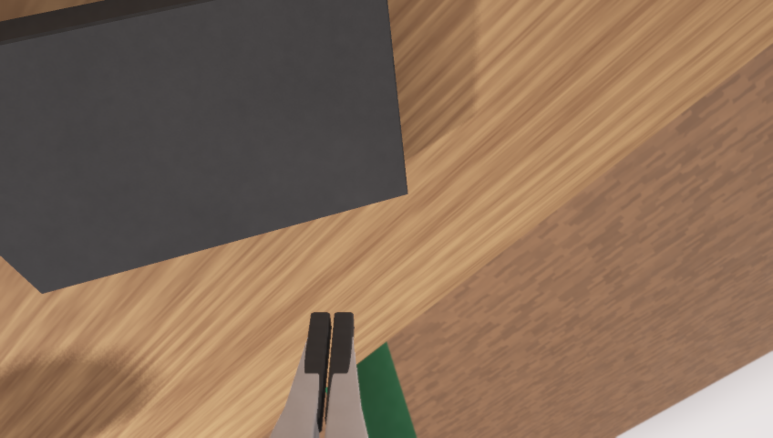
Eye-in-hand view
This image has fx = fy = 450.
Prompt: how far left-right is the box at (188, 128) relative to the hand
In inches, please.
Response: About 2 inches to the left.

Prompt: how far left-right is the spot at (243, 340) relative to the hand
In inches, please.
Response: About 3 inches to the left.

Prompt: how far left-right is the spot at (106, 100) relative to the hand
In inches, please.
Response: About 3 inches to the left.

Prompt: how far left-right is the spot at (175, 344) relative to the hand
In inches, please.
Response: About 4 inches to the left.

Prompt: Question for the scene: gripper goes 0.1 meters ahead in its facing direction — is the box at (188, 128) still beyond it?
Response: no

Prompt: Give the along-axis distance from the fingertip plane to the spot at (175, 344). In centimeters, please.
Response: 8 centimeters along the approach axis.

